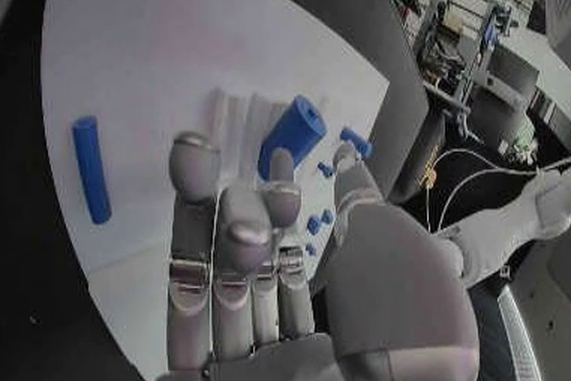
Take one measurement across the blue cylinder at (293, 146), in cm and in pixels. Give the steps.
Actual size ~ 3.2 cm
Edges: (273, 129), (305, 156)
Size in the image = sqrt((305 - 273)**2 + (156 - 129)**2) = 42 px
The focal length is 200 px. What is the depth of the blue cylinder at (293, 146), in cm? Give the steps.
Distance = focal length * actual size / size in the image = 200 * 3.2 / 42 = 15.2 cm
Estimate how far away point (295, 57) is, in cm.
15.5
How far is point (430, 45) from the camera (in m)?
0.998
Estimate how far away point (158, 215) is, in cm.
13.1
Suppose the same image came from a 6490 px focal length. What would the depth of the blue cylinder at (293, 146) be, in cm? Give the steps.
Distance = focal length * actual size / size in the image = 6490 * 3.2 / 42 = 494.5 cm
